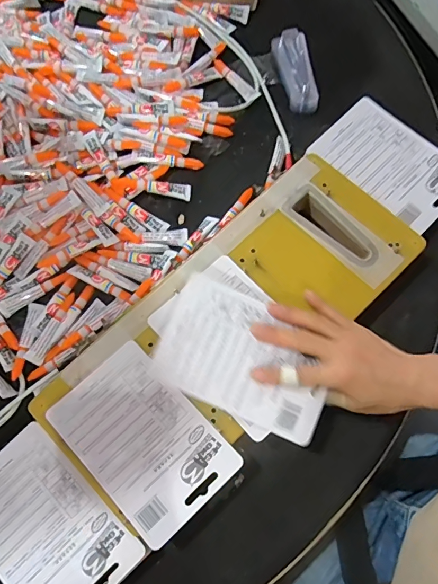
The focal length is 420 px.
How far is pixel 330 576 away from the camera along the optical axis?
0.420 metres

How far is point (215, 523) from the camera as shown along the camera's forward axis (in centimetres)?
39.5

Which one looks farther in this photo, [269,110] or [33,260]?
[269,110]

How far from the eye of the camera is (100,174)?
1.718 feet

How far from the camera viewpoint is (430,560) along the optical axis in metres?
0.264

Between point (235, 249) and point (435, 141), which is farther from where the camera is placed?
point (435, 141)

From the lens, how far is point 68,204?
506mm

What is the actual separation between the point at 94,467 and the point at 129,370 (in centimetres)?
9.5

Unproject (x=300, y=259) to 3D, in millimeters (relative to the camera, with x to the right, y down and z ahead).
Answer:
(87, -33, 453)

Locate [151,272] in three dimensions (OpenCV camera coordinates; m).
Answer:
(-0.076, -0.020, 0.482)

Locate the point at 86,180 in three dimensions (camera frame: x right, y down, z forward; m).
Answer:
(-0.157, -0.129, 0.515)

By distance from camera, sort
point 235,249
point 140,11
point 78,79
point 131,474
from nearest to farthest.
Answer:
point 131,474, point 235,249, point 78,79, point 140,11

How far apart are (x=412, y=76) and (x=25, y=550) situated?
725 millimetres

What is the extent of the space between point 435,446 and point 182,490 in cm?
29.5

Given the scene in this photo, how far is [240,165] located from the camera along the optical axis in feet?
1.795

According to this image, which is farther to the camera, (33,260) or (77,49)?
(77,49)

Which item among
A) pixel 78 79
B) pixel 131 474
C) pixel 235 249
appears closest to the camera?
pixel 131 474

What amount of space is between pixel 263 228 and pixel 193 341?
153 millimetres

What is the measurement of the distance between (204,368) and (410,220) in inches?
11.40

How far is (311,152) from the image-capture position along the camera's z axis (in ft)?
1.667

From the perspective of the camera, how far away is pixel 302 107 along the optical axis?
0.568 m

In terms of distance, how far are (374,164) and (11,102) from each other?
1.515ft

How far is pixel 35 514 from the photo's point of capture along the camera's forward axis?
1.244ft
